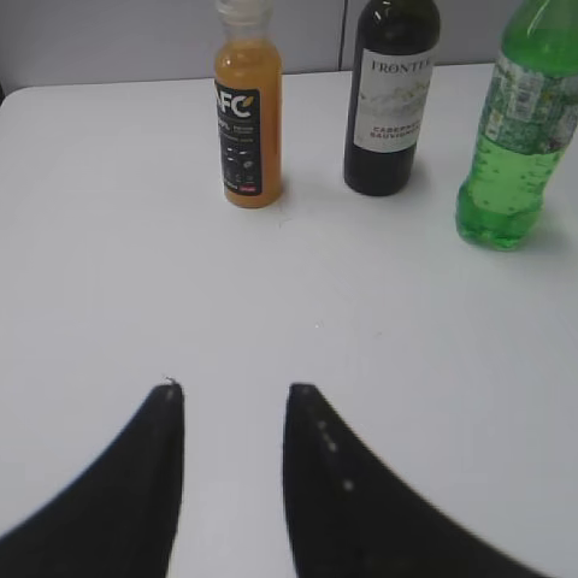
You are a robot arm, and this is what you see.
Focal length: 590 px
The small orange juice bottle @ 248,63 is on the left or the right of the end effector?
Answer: right
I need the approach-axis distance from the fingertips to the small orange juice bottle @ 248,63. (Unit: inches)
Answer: about 14.0 in
